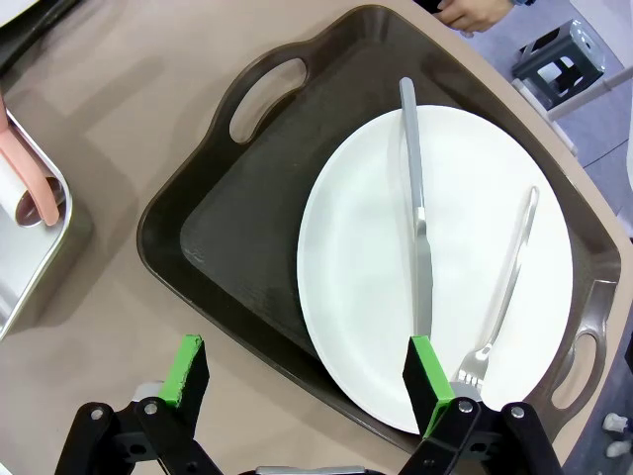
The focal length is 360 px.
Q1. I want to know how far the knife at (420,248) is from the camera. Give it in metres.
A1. 0.259 meters.

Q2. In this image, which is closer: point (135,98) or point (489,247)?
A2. Point (135,98).

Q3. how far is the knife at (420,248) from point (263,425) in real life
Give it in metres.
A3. 0.171 meters.

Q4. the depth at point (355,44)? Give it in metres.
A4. 0.280 meters.

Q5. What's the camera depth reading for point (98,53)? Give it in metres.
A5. 0.232 meters.

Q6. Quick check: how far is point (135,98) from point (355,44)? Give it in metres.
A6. 0.190 meters.

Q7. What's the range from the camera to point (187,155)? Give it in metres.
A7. 0.239 meters.

